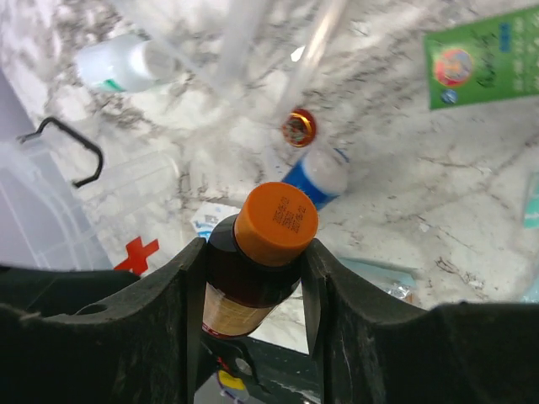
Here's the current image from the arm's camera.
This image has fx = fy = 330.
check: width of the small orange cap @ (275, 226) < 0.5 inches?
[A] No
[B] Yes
A
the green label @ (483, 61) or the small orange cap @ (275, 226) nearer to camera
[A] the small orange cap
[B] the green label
A
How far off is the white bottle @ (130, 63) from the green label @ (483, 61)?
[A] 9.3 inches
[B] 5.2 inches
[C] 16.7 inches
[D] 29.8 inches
A
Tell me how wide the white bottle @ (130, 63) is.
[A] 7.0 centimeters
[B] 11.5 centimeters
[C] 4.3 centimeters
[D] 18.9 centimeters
C
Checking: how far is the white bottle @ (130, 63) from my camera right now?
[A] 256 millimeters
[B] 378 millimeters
A
